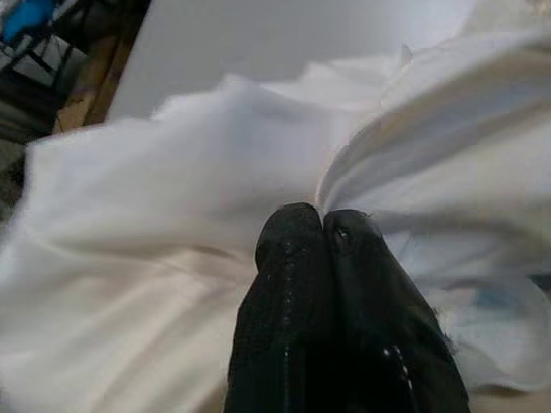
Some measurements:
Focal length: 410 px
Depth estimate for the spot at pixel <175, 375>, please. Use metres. Depth: 0.103 meters.
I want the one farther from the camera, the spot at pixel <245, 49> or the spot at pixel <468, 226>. The spot at pixel <245, 49> is further away.
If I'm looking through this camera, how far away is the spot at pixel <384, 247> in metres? Maybe 0.077 meters.
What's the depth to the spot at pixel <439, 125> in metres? 0.097 meters or so.
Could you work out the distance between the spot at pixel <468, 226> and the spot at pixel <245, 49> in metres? Estimated: 0.344 meters.
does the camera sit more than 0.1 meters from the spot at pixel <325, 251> no
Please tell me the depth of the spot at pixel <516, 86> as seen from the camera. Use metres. Depth: 0.091 meters.
